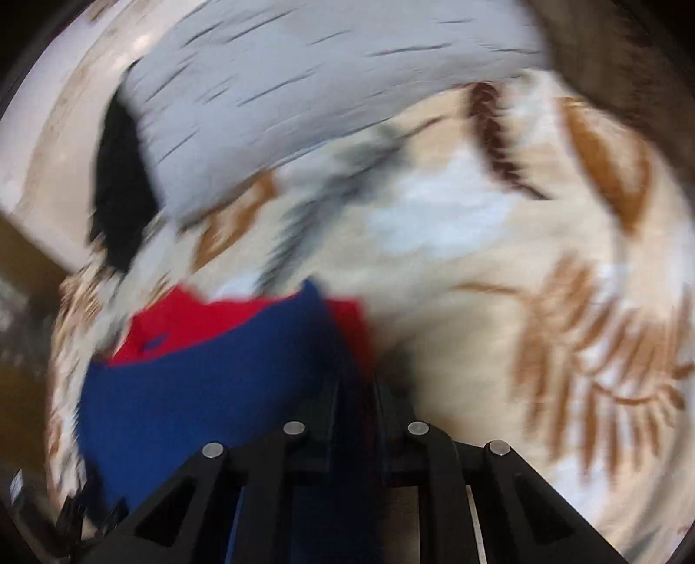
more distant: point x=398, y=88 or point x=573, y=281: point x=398, y=88
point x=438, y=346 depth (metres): 0.129
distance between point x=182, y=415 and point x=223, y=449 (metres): 0.119
